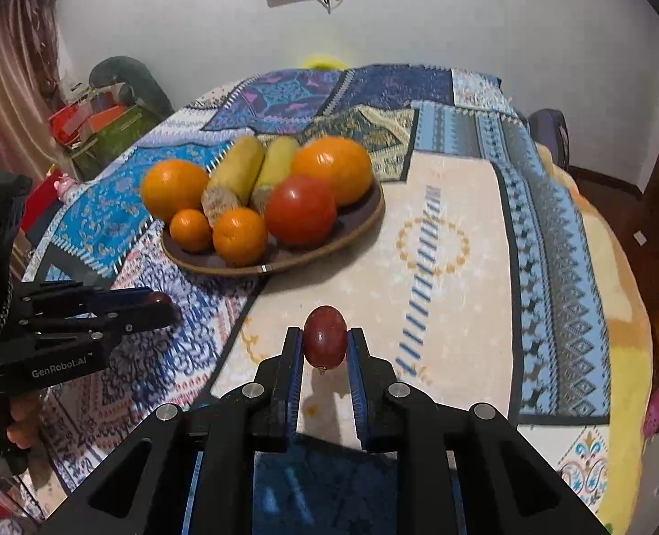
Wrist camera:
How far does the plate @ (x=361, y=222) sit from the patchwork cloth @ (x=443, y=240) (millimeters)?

Roughly 61 millimeters.

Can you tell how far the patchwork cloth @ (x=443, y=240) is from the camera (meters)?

Roughly 0.19 meters.

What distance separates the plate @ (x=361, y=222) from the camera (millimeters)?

Roughly 190 millimeters.

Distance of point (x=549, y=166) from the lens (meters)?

Roughly 0.27 meters.

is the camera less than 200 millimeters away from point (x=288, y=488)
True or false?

True.

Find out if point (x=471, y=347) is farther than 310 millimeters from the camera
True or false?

False.

